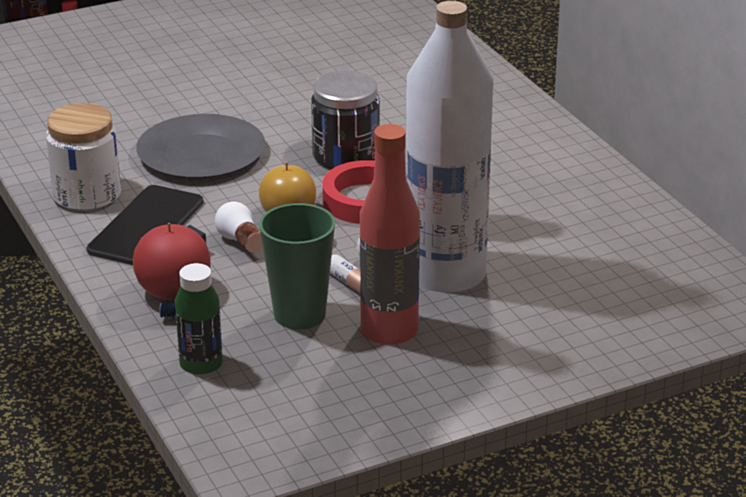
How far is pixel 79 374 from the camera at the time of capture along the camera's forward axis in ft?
9.91

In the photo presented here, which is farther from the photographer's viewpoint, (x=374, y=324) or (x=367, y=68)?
(x=367, y=68)

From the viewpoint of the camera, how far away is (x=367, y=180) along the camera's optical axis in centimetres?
213.9

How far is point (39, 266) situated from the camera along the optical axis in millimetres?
3295

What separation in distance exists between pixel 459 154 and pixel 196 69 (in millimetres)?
633

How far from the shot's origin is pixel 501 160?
2.19 meters

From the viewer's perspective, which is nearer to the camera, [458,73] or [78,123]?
[458,73]

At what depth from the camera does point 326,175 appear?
6.924ft

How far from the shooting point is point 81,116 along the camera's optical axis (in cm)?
206.5

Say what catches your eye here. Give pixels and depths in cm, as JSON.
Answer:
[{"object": "cup", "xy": [298, 262], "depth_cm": 183.8}, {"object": "plate", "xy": [200, 145], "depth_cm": 221.2}]

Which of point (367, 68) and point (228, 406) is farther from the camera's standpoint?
point (367, 68)

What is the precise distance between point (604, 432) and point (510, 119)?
0.79 meters

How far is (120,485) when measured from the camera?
278.2 cm

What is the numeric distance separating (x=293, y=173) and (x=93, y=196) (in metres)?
0.23

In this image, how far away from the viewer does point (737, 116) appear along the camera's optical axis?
2996mm

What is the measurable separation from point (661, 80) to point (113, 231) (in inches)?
55.66

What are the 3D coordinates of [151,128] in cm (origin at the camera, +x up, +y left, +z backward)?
(14.6, 26.9, -222.7)

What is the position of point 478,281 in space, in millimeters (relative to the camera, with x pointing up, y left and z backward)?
(-35, -112, -1962)
